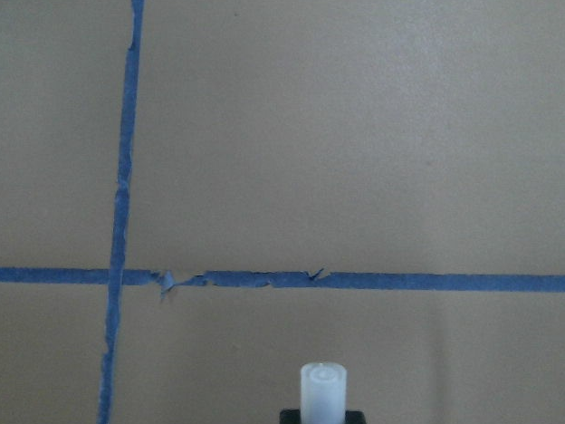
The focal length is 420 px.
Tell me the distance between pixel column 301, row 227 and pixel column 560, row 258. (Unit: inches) 6.2
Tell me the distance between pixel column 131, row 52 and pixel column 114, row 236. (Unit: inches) 5.3
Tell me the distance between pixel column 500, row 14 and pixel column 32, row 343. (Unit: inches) 15.0
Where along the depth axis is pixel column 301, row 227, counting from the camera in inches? 10.6
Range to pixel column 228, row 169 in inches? 11.1
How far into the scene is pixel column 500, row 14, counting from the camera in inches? 11.1
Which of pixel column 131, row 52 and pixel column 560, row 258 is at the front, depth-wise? pixel column 560, row 258
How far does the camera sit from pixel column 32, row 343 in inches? 10.8
